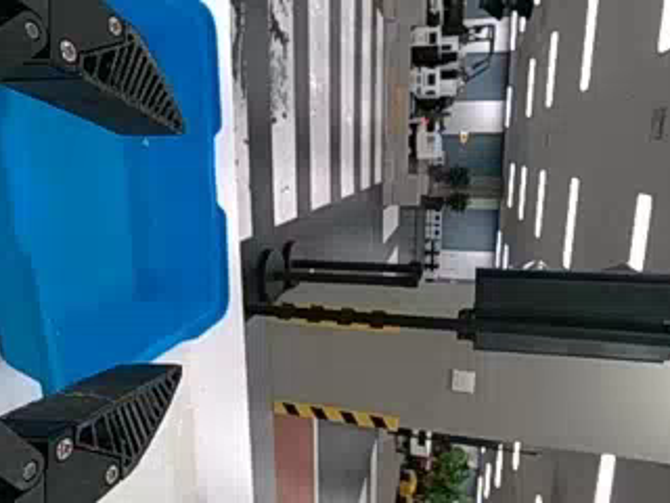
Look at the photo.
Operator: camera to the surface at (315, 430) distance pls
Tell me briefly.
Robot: Approximately 3.82 meters.
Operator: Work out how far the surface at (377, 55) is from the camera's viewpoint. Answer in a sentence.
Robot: It's about 5.71 meters away.
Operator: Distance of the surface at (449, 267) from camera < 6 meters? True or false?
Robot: false
